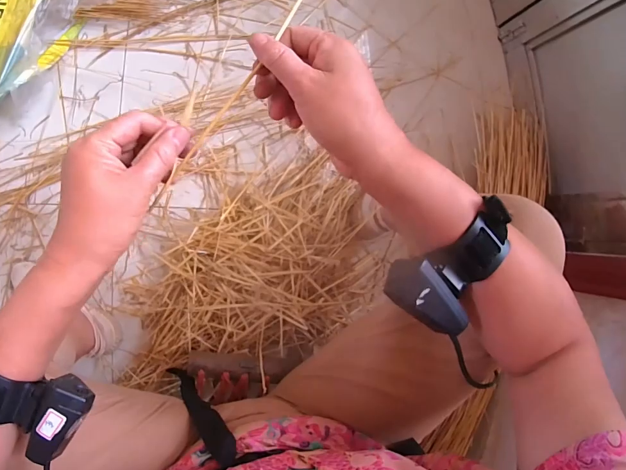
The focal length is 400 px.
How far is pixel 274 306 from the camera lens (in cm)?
57.4

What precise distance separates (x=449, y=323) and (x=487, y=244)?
63 mm

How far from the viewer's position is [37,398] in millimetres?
195

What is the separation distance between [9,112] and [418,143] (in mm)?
803

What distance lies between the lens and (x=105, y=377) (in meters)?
0.601

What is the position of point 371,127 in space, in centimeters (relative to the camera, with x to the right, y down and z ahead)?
(3.8, -6.4, 23.4)

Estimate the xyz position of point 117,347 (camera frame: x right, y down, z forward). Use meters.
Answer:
(-0.340, 0.205, 0.621)

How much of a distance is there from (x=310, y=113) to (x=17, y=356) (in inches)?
9.48

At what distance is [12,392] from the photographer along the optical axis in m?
0.184

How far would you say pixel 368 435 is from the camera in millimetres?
404

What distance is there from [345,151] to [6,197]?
0.656m

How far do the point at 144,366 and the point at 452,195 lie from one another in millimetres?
556

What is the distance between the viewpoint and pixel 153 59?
0.648 m

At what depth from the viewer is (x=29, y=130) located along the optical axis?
581 millimetres

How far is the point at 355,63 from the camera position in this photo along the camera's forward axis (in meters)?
0.242

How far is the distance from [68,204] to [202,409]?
0.312m

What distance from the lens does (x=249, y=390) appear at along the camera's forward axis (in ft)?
1.791

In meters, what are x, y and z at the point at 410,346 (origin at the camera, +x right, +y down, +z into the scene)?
(0.101, 0.107, 0.376)
